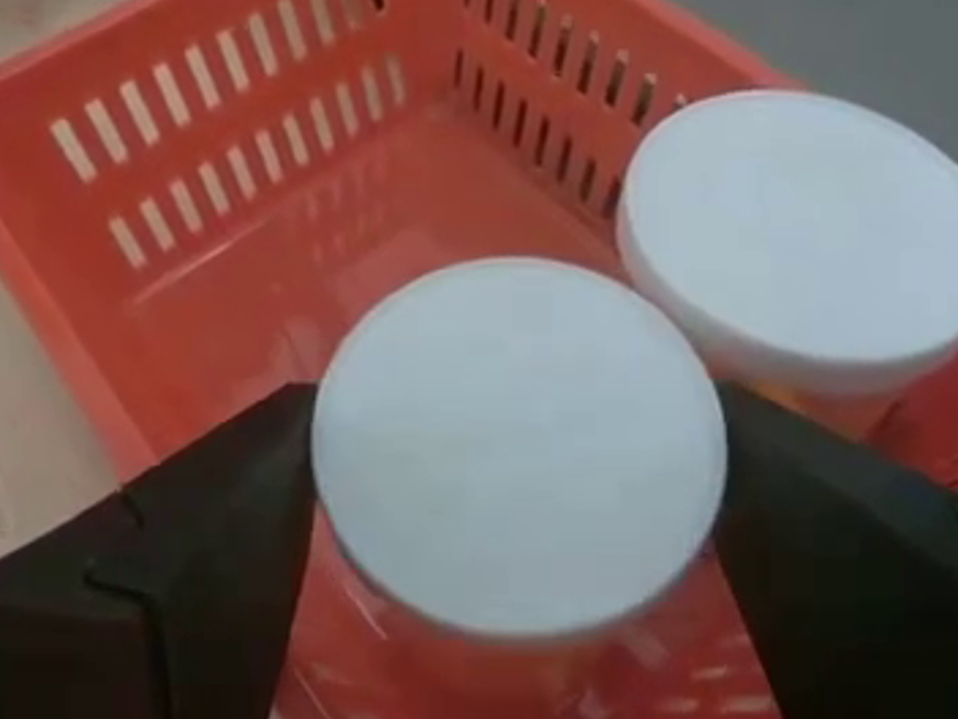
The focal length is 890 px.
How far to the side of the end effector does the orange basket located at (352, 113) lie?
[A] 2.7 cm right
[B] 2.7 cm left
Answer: B
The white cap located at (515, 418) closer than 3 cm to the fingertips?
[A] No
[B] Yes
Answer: B
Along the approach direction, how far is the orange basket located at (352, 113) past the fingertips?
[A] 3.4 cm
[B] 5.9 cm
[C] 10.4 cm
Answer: C
